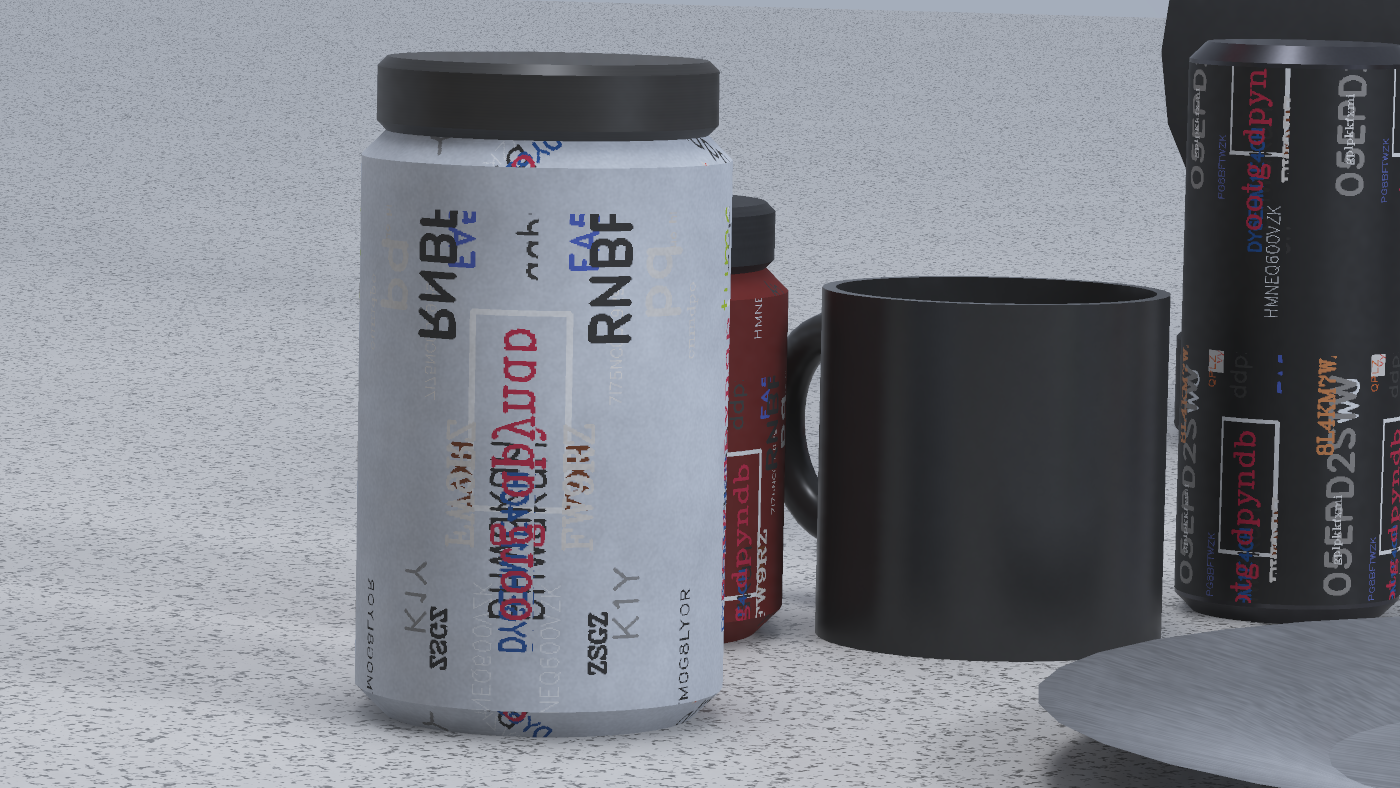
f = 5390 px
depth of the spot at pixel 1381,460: 125.2 cm.
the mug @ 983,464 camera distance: 118.1 cm.
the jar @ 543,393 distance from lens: 106.0 cm.
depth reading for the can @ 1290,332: 124.1 cm.
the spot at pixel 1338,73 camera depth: 123.5 cm.
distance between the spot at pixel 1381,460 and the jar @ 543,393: 27.0 cm.
